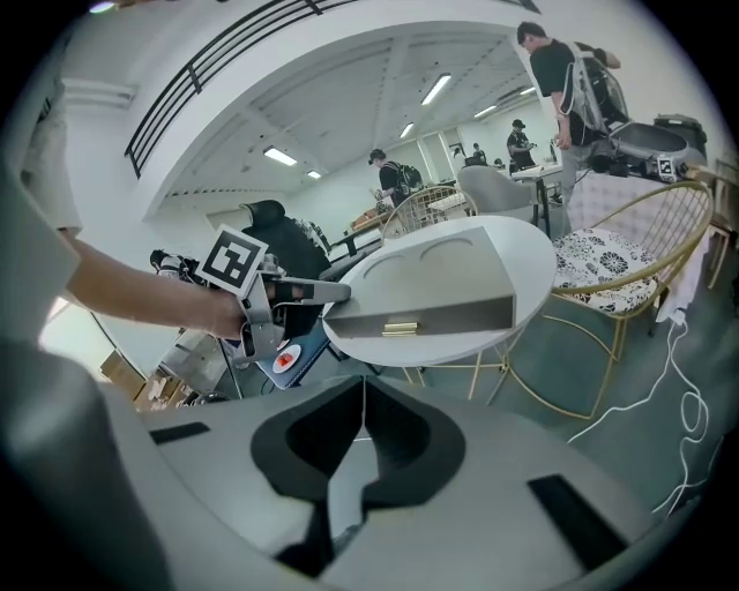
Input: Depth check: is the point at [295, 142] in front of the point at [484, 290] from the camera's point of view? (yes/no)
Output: no
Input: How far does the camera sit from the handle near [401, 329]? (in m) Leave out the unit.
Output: 0.194
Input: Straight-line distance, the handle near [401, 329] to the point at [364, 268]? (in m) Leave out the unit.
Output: 0.183
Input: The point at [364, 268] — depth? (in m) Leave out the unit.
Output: 0.347
